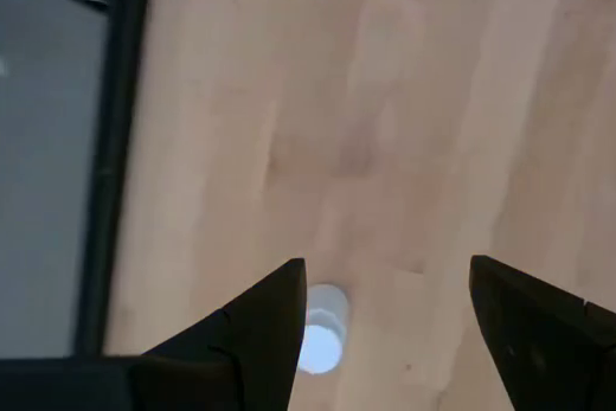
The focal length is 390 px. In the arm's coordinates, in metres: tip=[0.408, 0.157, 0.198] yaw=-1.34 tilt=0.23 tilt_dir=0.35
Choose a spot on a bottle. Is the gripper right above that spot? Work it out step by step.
Bottle: pixel (320, 332)
Spot straight below the gripper: (371, 198)
Offset right in the picture ≈ -0.033 m
Offset up in the picture ≈ -0.081 m
Picture right, in the arm's axes = (cos(yaw), sin(yaw)) = (cos(-1.34), sin(-1.34)) = (0.229, -0.973)
Picture up, in the arm's axes = (-sin(yaw), cos(yaw)) = (0.973, 0.229)
Move = offset right * picture right + offset up * picture up = -0.033 * (0.229, -0.973) + (-0.081) * (0.973, 0.229) = (-0.086, 0.014) m
Goal = tip + move = (0.408, 0.157) + (-0.086, 0.014) = (0.322, 0.171) m
Distance to move = sqrt((-0.086)^2 + 0.014^2) = 0.087 m
Lined up (within 0.02 m)? 0.087 >= 0.02, so no
